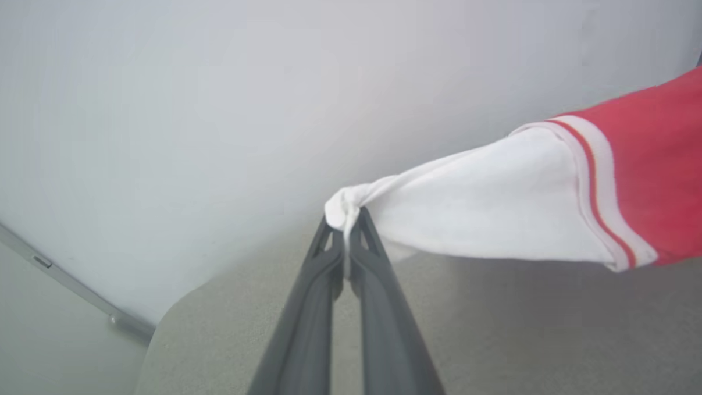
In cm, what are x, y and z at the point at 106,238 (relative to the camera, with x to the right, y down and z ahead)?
(-54.7, 9.1, 62.6)

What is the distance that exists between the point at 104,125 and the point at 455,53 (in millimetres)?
704

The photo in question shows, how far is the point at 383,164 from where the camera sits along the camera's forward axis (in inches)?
27.11

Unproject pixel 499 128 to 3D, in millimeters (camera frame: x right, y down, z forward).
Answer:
(379, -176, 711)

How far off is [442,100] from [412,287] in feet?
1.468

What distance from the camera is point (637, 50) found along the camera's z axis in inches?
27.12

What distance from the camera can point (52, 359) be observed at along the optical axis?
0.529m

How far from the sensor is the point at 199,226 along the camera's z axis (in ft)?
2.171

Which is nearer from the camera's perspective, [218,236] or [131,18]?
[131,18]

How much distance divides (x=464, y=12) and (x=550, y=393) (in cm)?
63.5

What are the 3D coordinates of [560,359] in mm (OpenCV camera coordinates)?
(206, 160, 268)

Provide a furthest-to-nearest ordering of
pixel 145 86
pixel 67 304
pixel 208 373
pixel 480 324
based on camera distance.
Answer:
pixel 67 304 → pixel 145 86 → pixel 208 373 → pixel 480 324

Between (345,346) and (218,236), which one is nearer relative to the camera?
(345,346)

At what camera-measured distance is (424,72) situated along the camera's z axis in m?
0.596

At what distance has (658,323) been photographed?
0.261m

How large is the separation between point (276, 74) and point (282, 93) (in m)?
0.038

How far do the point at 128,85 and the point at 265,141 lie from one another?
252mm

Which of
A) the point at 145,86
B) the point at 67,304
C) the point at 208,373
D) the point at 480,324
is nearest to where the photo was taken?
the point at 480,324

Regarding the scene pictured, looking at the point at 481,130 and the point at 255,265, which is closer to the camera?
the point at 255,265

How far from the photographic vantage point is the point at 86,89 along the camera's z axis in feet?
1.568

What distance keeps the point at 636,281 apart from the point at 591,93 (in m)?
0.658

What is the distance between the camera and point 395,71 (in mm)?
583

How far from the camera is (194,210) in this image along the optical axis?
64.0 centimetres
